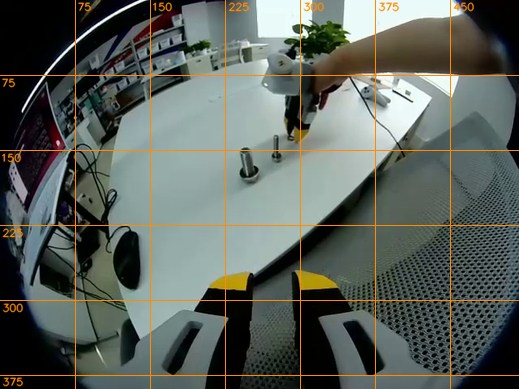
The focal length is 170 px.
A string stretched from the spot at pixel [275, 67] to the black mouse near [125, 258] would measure 403 mm.
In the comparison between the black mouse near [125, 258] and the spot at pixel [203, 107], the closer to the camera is the black mouse near [125, 258].
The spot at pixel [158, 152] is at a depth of 408 mm.
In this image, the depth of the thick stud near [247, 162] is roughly 286 mm.
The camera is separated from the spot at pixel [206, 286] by 217 mm.
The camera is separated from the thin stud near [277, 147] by 327 mm.
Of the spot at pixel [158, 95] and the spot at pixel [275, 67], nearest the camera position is the spot at pixel [275, 67].
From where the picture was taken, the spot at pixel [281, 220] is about 272 mm away.
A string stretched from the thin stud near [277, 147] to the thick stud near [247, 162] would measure 77 mm.
